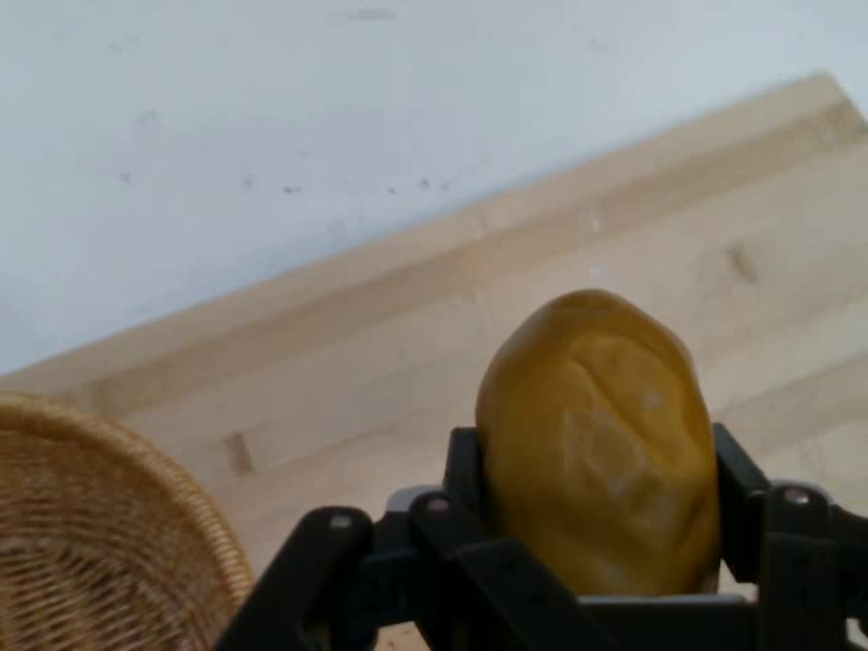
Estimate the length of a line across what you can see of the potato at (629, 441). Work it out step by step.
Physical size ~ 4.4 cm
Endpoints: (483, 454), (712, 435)
Apparent size = sqrt((712 - 483)**2 + (454 - 435)**2) = 230 px
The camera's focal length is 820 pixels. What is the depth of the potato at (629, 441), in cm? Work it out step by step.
Depth = focal length * physical size / apparent size = 820 * 4.4 / 230 = 15.7 cm
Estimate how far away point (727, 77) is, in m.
0.45
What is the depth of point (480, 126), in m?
0.45
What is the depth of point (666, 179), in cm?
42.2
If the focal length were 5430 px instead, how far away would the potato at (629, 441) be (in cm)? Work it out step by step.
Depth = focal length * physical size / apparent size = 5430 * 4.4 / 230 = 103.9 cm
